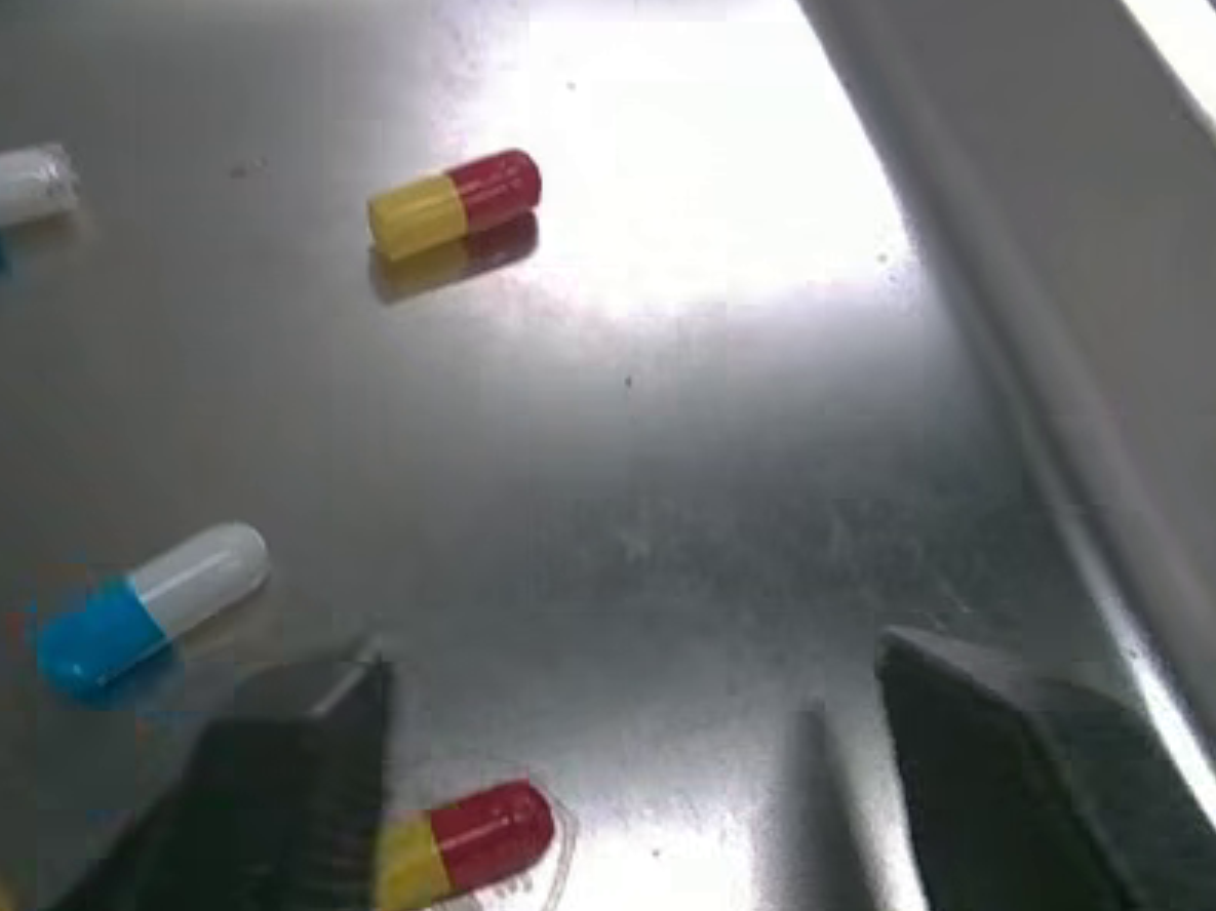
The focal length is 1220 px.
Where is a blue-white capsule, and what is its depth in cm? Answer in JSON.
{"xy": [130, 623], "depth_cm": 11.2}
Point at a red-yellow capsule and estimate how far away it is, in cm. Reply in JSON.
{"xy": [478, 195], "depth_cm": 13.4}
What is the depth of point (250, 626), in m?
0.115
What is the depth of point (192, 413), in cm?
12.6
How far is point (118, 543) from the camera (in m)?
0.119
